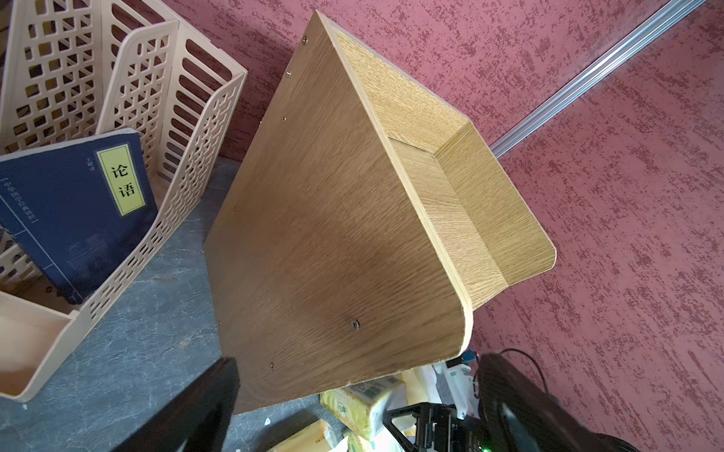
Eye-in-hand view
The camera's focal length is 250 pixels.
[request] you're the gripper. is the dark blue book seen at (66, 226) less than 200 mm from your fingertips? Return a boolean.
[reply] False
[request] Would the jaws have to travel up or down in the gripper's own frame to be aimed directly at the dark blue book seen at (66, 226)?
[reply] Down.
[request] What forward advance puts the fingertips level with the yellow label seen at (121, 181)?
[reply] 24.1 cm.
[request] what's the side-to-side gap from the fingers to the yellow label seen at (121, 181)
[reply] 29.5 cm to the left.
